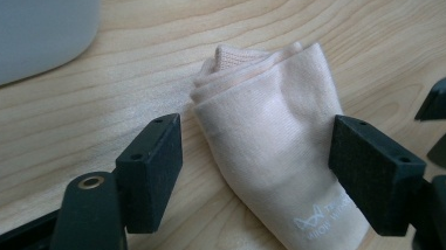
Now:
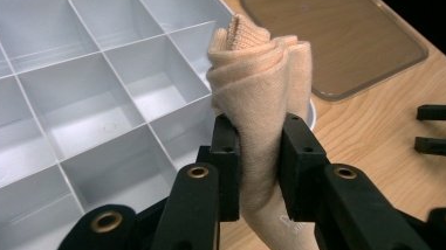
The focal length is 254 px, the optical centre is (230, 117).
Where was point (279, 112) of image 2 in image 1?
moved
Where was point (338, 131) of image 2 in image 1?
[261, 34]
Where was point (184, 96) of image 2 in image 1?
out of view
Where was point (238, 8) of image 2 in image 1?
out of view
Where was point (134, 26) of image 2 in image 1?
out of view
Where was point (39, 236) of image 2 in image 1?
out of view
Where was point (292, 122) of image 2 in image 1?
on the gripper
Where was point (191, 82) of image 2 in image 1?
out of view
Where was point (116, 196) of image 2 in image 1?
out of view
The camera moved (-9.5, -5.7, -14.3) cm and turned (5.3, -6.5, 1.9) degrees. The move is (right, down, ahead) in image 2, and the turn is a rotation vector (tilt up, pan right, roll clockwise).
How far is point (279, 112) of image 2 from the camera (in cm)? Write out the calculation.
Same point in image 1: it moved, so can't triangulate
Depth ≈ 8.5 cm
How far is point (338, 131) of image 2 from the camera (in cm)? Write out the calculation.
Same point in image 1: (261, 34)
Lens distortion: small
Without the rotation = (261, 34) rotated by (-5.3, 6.5, -1.9) degrees = (287, 57)
Parallax in y = 57 − 131 = -74 px
Pixels from centre = 57 − 117 = -60 px
Depth = (focal length × move down − pixels from centre × move ahead) / parallax = (254 × (-5.7) − (-60) × (-14.3)) / (-74) = (-1447.8 − 858) / (-74) = -2305.8 / (-74) = 31.2 cm
